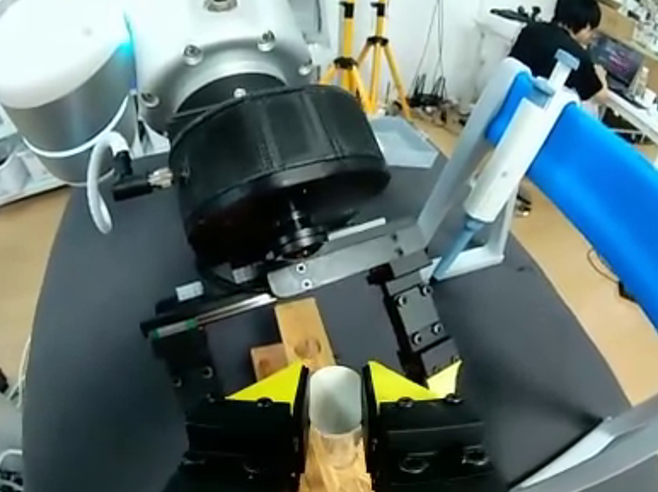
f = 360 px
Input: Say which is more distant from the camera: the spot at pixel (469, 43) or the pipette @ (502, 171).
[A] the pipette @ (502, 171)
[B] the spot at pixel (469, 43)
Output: B
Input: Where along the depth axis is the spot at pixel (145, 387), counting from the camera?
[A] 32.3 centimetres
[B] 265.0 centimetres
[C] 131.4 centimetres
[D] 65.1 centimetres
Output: A
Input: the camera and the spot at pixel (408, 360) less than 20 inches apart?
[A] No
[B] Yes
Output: B
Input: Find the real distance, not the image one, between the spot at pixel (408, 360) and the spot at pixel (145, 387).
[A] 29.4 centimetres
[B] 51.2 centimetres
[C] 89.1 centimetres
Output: A
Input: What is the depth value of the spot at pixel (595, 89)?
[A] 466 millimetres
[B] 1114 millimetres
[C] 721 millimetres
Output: B
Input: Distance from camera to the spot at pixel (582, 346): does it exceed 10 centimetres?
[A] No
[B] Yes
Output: B
